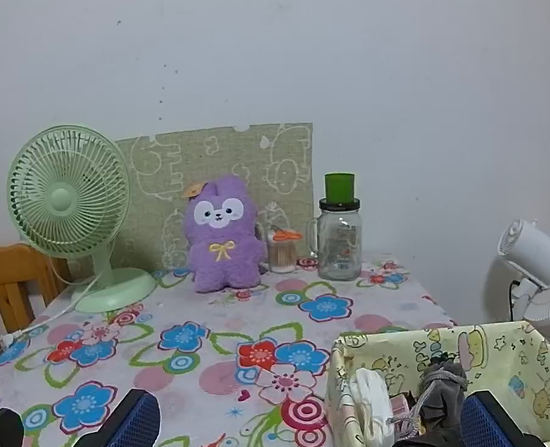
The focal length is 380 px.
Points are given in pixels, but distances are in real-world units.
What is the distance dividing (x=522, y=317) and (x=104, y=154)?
88.0 centimetres

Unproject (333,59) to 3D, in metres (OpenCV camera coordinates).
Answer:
(0.109, -0.335, 0.710)

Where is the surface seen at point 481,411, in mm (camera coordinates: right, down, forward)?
(59, 52, 87)

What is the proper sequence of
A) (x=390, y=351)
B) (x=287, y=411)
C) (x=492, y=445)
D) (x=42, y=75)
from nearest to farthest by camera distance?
(x=492, y=445), (x=390, y=351), (x=287, y=411), (x=42, y=75)

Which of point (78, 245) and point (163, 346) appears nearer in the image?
point (163, 346)

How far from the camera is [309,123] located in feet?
2.432

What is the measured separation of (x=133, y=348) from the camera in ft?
1.585

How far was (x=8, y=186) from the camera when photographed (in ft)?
1.649

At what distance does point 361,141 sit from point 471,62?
1.076 feet

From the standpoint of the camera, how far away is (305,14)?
2.250 ft

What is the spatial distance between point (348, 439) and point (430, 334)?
0.457 ft

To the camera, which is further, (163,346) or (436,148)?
(436,148)

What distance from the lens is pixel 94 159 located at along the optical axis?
526mm

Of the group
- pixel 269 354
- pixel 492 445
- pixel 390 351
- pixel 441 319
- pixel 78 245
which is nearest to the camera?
pixel 492 445

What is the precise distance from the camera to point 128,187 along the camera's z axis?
0.566 metres

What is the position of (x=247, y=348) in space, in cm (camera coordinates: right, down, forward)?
(-3.7, 16.0, 46.9)

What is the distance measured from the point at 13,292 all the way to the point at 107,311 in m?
0.363

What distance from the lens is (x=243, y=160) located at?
0.754 meters

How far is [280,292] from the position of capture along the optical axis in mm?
635

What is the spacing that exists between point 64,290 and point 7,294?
0.183m

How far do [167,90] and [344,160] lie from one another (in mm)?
387

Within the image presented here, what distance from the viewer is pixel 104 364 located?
44.9cm

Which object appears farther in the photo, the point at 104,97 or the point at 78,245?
the point at 104,97
